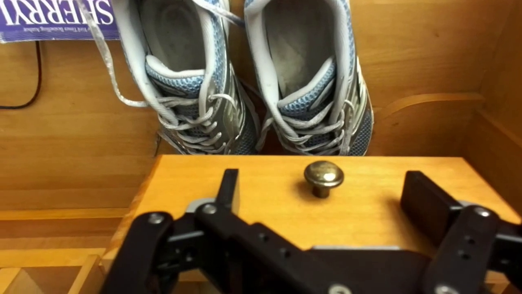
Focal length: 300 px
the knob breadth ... 19 mm
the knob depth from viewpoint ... 163 mm
